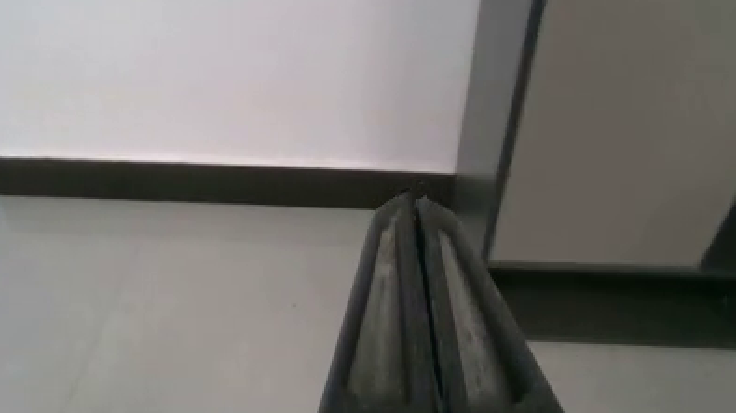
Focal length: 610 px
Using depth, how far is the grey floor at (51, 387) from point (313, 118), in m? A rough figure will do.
Approx. 0.43 metres.
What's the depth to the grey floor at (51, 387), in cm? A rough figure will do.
Approx. 62 centimetres.
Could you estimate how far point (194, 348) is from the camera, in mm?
Approx. 656 millimetres.
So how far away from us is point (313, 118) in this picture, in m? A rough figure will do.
Approx. 0.77 metres.
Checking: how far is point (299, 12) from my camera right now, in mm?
Approx. 682 millimetres.
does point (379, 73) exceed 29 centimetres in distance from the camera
Yes.
